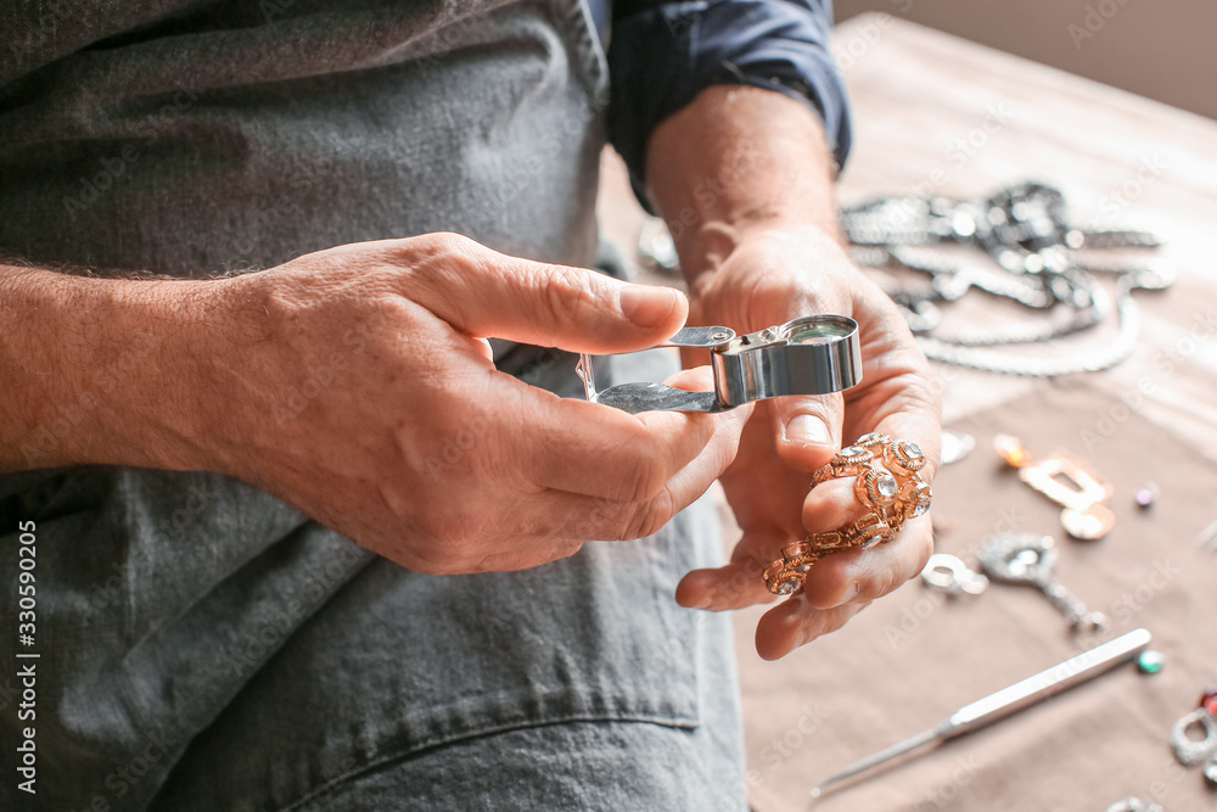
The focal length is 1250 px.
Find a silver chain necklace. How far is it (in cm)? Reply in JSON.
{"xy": [1009, 275], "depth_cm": 60.1}
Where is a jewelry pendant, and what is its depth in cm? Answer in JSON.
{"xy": [1064, 487], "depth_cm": 48.6}
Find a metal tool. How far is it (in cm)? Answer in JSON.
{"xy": [1007, 701], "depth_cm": 41.4}
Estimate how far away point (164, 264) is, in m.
0.35
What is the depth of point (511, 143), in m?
0.39
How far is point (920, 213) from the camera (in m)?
0.63
